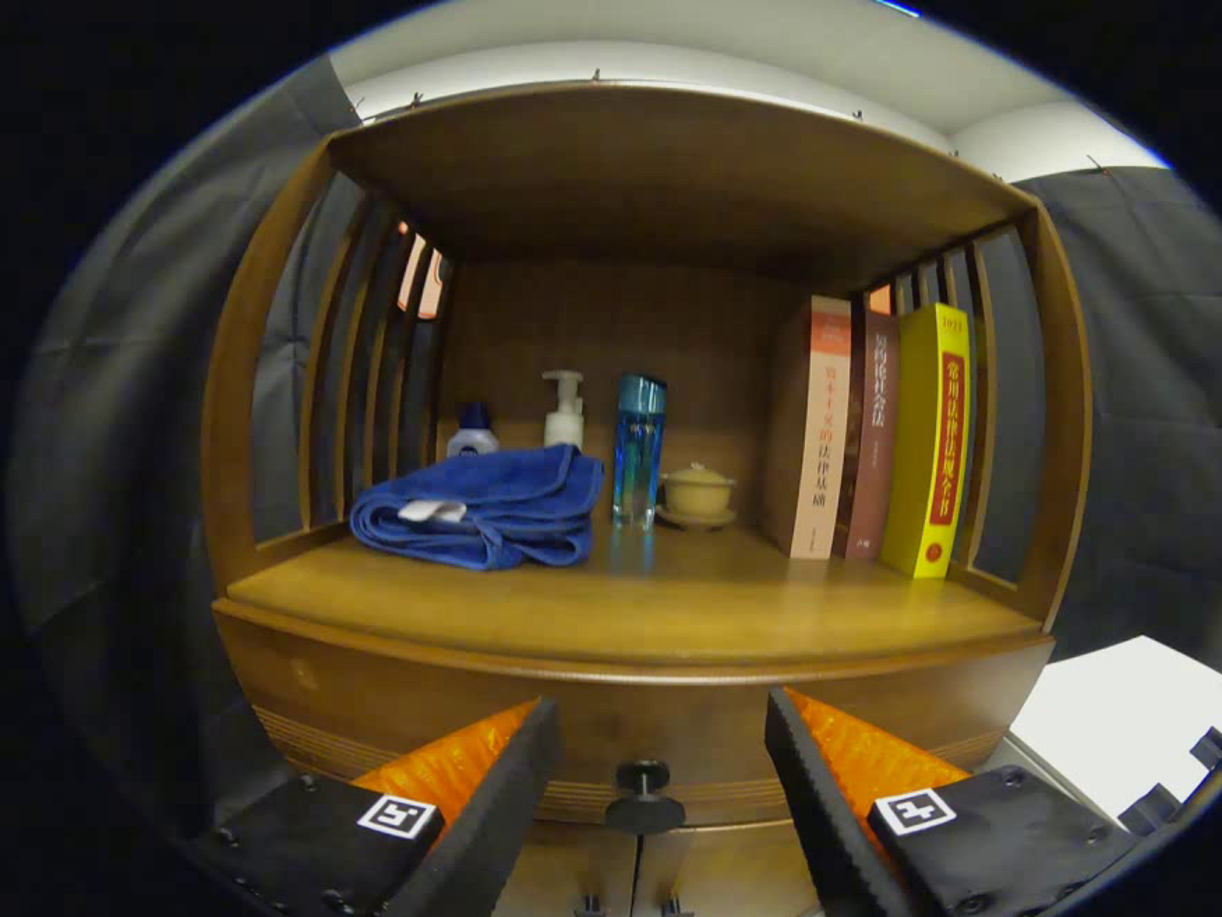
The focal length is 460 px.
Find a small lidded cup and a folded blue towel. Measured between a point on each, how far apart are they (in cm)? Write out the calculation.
Small lidded cup: pixel (696, 493), depth ≈ 47.7 cm
Folded blue towel: pixel (483, 505), depth ≈ 31.4 cm
Gap across the image ≈ 16.8 cm
Depth gap = 47.7 − 31.4 = 16.3 cm
Total distance = √(gap across the image² + depth gap²) = √(16.8² + 16.3²) = 23.4 cm
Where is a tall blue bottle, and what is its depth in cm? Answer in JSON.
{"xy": [639, 451], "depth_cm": 49.1}
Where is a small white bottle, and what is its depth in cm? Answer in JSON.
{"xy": [470, 433], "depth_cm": 48.4}
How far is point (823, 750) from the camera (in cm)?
10.4
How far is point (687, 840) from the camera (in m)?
0.199
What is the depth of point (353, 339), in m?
0.300
